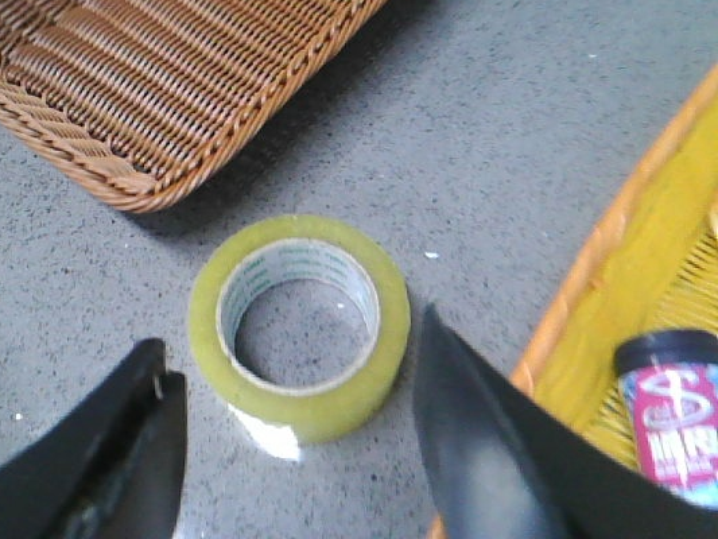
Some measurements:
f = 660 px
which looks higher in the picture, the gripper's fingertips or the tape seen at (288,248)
The tape seen at (288,248) is higher in the picture.
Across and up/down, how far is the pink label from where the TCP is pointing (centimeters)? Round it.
The move is 17 cm right and 11 cm down.
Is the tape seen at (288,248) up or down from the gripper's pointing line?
In the gripper frame, the vertical direction toward the tape seen at (288,248) is down.
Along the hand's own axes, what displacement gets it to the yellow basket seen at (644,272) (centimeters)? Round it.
The fingertips will meet the yellow basket seen at (644,272) after a gripper-frame move of 18 cm right, 8 cm down and 21 cm forward.
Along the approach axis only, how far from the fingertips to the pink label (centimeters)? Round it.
Still 15 cm.
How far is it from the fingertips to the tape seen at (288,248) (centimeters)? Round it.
roughly 24 cm
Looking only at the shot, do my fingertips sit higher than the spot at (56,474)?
Yes.
